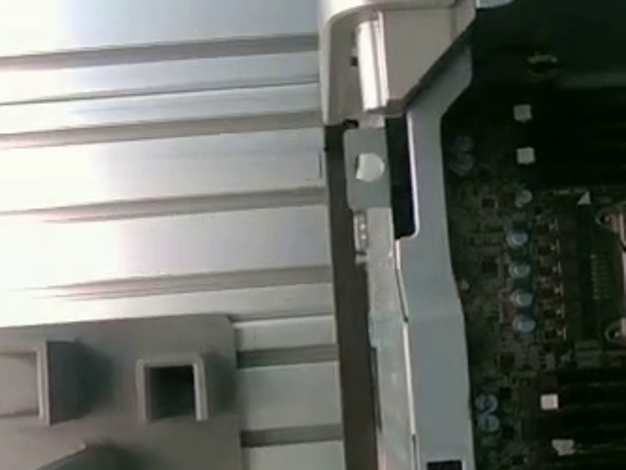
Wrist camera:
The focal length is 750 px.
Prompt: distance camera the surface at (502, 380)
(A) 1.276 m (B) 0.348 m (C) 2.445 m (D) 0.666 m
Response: B

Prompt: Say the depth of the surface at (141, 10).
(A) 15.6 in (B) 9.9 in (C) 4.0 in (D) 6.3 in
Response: A

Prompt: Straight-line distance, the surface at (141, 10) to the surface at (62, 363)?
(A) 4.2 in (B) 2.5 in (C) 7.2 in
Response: C

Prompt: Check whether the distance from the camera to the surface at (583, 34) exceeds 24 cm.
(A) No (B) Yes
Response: B

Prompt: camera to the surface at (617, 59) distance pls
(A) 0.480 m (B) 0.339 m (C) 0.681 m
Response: B

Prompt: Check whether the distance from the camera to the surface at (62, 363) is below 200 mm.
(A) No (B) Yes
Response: A

